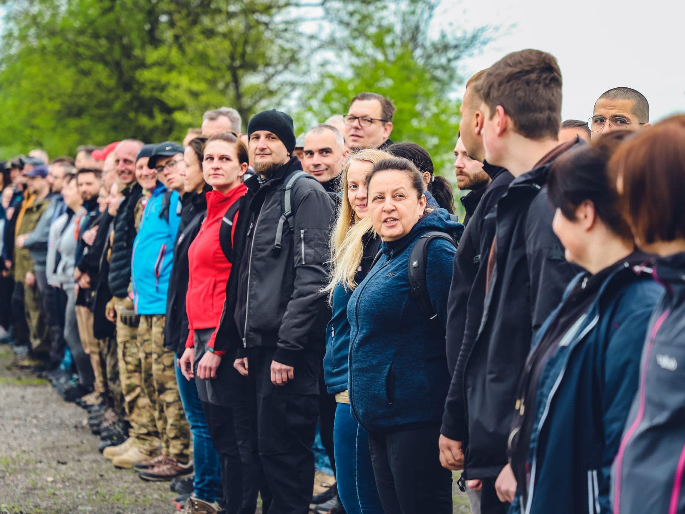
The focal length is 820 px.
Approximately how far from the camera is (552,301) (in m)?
2.40

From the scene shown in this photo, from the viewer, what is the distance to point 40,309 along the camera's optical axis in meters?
11.2

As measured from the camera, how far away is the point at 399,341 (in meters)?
3.52

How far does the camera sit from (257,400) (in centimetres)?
475

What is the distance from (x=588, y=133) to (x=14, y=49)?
26.4 metres

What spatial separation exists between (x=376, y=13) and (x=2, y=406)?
18.2m

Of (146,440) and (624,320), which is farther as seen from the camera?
(146,440)

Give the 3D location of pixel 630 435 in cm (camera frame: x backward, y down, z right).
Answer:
(-193, 42, 67)

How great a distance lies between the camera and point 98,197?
885 cm

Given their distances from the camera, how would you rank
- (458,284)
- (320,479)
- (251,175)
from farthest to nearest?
(320,479)
(251,175)
(458,284)

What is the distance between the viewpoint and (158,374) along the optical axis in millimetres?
6499

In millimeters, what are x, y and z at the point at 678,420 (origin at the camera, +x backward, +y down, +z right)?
(-1810, 358, 736)

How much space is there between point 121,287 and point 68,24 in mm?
20378

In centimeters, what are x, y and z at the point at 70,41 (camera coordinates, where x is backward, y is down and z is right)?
(-2535, -663, -839)

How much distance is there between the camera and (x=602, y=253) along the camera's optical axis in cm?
220

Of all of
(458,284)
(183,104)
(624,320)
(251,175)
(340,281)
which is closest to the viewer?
(624,320)

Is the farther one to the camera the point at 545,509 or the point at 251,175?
the point at 251,175

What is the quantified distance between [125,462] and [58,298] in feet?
13.4

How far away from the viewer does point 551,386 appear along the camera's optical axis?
2.14 metres

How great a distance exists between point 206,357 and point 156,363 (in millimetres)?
1586

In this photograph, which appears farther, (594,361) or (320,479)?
(320,479)

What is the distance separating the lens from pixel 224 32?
23.2 metres

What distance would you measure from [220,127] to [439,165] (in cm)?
1214
